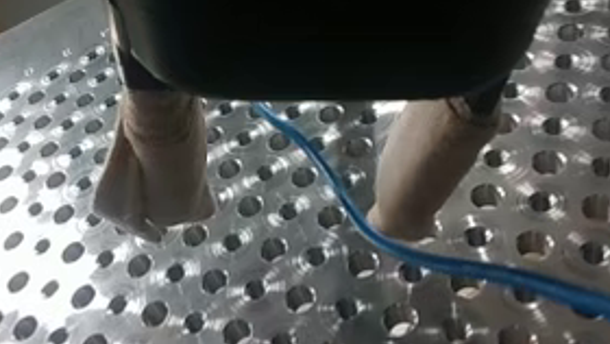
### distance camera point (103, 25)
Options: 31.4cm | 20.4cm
31.4cm

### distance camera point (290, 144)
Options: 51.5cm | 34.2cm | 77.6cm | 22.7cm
22.7cm

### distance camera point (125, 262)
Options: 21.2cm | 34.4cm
21.2cm

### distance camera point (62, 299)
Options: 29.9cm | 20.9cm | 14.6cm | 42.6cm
20.9cm

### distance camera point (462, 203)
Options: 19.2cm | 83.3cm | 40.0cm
19.2cm

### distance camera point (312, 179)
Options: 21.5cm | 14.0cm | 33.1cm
21.5cm

